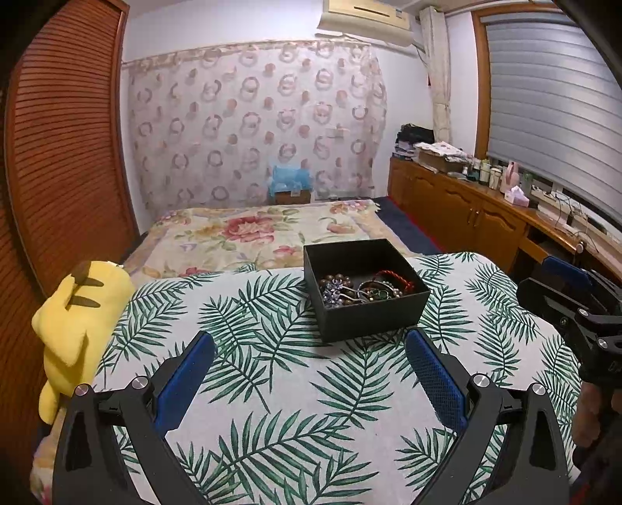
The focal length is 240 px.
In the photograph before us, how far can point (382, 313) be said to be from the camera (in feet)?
0.819

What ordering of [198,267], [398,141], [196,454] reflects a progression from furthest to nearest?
1. [398,141]
2. [198,267]
3. [196,454]

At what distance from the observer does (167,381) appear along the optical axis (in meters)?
0.068

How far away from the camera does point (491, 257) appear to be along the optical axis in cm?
114.9

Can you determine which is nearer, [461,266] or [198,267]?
[461,266]

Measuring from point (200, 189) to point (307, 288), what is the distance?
1968 mm

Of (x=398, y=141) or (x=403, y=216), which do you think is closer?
(x=403, y=216)

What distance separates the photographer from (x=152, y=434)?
4.2 cm

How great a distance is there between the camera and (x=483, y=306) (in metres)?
0.300

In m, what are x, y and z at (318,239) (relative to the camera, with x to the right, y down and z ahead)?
(0.034, -0.115, 1.096)

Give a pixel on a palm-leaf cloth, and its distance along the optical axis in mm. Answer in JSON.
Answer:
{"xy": [272, 400], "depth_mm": 201}

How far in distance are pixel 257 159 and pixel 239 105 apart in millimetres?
529

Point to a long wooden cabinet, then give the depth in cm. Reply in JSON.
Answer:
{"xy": [467, 217], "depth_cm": 132.0}

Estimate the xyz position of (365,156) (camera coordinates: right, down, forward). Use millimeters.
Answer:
(508, -1008, 2035)

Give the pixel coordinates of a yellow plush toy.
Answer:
(77, 307)

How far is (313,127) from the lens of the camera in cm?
184.8

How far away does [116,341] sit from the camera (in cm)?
23.5

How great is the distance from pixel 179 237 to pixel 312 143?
1456mm

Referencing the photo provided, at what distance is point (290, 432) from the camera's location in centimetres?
17.5

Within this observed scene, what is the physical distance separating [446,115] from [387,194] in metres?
1.056

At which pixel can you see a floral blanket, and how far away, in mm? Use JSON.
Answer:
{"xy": [252, 229], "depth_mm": 1168}

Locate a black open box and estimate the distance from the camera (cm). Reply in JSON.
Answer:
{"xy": [369, 319], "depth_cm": 25.0}
